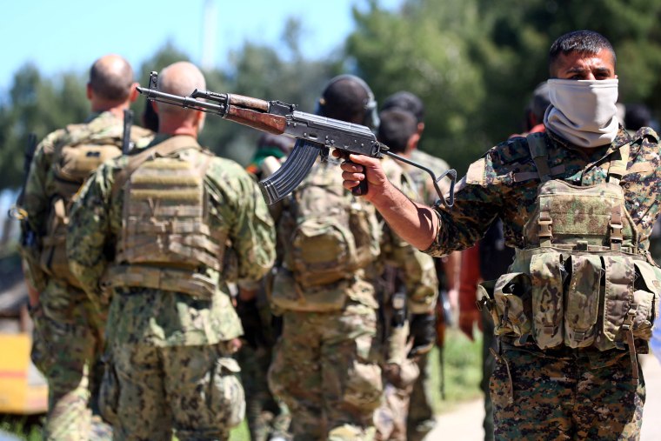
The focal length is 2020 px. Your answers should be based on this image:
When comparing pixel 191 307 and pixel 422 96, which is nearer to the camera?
pixel 191 307

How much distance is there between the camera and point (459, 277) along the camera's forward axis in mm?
15492

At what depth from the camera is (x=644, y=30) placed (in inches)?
1849

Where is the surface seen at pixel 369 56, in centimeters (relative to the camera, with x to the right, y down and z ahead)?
(128, -545, 6706)

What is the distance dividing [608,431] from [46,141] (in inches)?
256

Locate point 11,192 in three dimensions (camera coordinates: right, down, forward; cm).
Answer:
(-918, -80, 5825)

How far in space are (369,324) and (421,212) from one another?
4350 mm

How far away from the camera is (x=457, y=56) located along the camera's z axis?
224 ft

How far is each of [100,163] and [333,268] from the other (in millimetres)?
1843

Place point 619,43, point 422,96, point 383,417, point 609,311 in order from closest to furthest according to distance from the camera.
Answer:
point 609,311, point 383,417, point 619,43, point 422,96

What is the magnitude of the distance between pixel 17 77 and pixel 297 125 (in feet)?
186

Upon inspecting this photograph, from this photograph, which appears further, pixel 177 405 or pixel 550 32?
pixel 550 32

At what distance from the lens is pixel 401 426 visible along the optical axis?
534 inches

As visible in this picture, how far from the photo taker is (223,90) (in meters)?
69.1

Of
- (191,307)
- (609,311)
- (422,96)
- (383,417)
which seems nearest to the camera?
(609,311)

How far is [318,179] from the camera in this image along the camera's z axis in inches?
482

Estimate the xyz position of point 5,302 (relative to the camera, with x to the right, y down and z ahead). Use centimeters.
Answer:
(-539, 136, 3353)

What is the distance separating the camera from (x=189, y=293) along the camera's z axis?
35.4 feet

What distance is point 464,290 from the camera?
1476cm

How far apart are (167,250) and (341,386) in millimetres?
1881

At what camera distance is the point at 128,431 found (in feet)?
35.9

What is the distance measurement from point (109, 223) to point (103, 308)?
0.95 m

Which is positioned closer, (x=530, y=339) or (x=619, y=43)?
(x=530, y=339)
